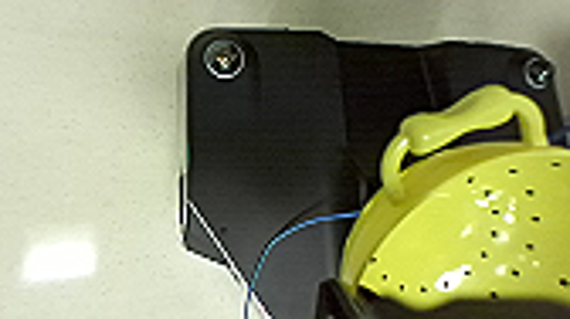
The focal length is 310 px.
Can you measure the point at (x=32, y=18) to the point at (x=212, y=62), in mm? around 539 millimetres
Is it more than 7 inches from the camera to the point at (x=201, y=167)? yes
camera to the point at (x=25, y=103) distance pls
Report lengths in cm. around 66.4 centimetres
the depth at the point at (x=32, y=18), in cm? around 67.2 centimetres
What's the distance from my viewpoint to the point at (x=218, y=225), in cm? around 40.6 centimetres
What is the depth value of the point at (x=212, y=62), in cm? around 43.1 centimetres
